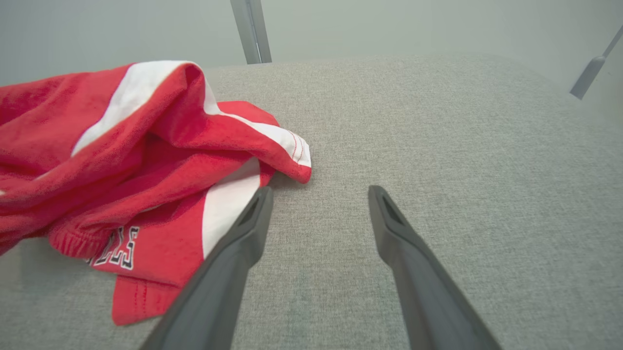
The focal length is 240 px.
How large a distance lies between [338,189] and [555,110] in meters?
0.258

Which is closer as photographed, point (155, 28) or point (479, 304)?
point (479, 304)

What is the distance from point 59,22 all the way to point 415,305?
0.937m

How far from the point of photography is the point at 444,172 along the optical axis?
18.7 centimetres

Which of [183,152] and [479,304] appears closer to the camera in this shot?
[479,304]

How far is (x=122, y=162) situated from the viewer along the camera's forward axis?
13.6cm

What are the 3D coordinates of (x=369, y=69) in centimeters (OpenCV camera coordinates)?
(7.9, -14.0, 31.8)

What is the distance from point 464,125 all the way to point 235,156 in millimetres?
211

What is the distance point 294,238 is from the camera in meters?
0.158

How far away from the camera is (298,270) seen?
0.145 metres

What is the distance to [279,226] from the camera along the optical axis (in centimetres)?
16.3

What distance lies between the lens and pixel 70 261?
15.8 cm

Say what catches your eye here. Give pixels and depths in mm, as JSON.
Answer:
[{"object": "garment", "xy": [122, 160], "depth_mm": 135}]

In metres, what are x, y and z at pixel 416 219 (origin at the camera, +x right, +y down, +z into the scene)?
(0.072, 0.031, 0.162)

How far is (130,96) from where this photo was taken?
137 millimetres

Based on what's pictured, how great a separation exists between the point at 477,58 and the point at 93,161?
0.440m

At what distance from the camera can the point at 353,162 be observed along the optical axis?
19.8cm

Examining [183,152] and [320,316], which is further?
[183,152]
